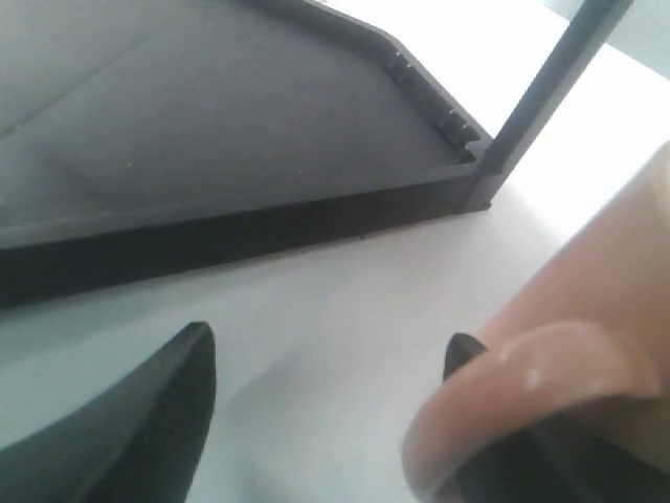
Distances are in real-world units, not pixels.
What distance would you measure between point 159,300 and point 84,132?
2.51 inches

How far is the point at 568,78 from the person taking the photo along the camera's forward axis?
16.4cm

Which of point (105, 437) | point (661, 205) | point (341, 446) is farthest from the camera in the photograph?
point (341, 446)

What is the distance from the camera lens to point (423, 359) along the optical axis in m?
0.154

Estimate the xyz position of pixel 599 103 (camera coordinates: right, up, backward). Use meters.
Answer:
(0.171, 0.082, -0.336)

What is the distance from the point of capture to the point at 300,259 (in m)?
0.167

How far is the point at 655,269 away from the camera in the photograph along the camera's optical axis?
94 mm

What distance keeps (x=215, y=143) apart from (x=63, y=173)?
0.049m

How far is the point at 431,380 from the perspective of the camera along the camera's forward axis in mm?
150

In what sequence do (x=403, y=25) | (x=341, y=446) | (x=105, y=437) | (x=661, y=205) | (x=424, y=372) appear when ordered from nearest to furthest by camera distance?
1. (x=105, y=437)
2. (x=661, y=205)
3. (x=341, y=446)
4. (x=424, y=372)
5. (x=403, y=25)

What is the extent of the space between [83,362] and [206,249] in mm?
41

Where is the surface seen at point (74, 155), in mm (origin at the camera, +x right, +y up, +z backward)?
(-78, 22, -157)

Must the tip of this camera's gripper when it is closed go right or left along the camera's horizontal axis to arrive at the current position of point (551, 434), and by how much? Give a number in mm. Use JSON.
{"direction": "right", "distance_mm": 33}

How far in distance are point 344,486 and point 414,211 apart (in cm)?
9.4

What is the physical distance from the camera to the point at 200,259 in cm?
14.6

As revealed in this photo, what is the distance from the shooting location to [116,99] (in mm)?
181

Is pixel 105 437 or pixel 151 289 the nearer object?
pixel 105 437

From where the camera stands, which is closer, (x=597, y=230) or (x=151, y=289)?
(x=597, y=230)

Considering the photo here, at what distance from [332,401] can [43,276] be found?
0.078 metres

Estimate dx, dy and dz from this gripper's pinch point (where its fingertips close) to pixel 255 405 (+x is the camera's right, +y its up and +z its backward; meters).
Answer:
(-0.019, -0.012, -0.010)

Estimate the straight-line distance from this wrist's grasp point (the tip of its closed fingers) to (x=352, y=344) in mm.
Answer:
31

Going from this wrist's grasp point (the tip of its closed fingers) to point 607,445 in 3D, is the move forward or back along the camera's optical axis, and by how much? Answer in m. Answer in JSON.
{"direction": "back", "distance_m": 0.043}

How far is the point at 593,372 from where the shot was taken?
8.6 cm

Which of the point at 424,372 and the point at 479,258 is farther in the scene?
the point at 479,258

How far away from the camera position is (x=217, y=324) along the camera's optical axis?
5.59 inches

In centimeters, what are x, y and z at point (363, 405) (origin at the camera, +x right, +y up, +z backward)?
(0.8, -4.7, -13.9)

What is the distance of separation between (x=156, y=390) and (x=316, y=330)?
0.228ft
